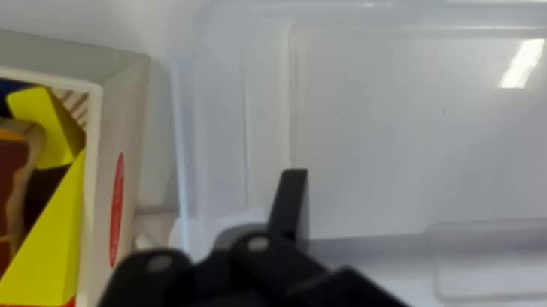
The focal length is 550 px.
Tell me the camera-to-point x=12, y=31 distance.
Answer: About 26.1 cm
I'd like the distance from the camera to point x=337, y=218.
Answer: About 28.0 cm
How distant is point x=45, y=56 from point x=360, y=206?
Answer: About 15.5 cm
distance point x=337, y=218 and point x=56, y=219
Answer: About 12.9 cm
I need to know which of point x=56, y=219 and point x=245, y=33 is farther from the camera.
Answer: Point x=245, y=33
